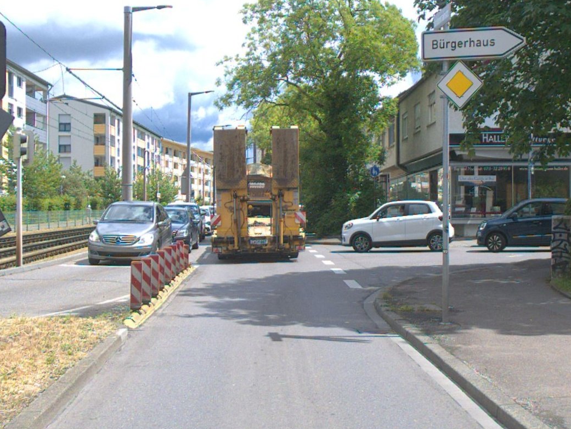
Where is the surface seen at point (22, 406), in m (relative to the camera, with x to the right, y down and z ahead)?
(-1.84, 1.28, 6.19)

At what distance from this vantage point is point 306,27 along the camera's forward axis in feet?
118

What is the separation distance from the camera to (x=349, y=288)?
661 inches

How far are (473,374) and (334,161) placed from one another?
33257mm

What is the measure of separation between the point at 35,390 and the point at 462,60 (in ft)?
21.7

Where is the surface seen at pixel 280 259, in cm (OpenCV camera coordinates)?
(-16, 121, 2506)

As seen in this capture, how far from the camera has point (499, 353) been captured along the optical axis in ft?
28.6

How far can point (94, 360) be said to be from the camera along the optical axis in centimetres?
811

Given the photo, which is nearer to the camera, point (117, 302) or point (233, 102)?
point (117, 302)

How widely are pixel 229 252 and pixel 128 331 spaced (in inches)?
539

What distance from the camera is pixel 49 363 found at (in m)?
7.75

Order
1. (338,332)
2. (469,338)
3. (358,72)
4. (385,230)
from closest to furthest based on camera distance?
1. (469,338)
2. (338,332)
3. (385,230)
4. (358,72)

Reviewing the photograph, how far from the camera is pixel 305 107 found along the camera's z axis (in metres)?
39.8

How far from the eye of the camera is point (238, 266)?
22.8 m

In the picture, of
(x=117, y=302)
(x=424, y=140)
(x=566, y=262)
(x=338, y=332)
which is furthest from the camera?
(x=424, y=140)

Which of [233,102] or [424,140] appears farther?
[233,102]

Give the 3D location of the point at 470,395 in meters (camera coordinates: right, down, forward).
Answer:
(1.52, 1.41, 7.29)

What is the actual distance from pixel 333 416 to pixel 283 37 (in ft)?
107

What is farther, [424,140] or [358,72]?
[424,140]

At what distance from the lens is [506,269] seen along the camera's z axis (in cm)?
1903

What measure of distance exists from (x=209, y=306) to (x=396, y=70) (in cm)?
2789

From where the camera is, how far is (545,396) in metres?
6.88

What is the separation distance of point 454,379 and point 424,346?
5.96ft
